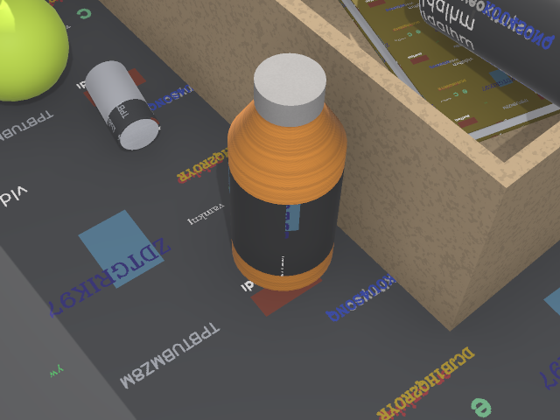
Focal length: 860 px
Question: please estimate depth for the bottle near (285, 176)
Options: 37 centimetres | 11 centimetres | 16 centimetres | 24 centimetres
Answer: 37 centimetres

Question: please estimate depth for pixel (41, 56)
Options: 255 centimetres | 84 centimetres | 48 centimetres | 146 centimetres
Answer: 48 centimetres

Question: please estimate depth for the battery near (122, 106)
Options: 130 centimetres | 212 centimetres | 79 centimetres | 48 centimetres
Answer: 48 centimetres

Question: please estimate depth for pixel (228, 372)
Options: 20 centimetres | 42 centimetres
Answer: 42 centimetres

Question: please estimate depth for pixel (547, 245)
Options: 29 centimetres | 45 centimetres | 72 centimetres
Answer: 45 centimetres

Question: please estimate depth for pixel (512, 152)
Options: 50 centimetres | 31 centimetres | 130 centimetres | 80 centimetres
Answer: 50 centimetres

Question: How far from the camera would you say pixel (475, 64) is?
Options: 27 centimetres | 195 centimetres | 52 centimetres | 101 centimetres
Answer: 52 centimetres

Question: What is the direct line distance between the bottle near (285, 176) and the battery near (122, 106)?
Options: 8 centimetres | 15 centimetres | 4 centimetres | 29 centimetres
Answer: 15 centimetres

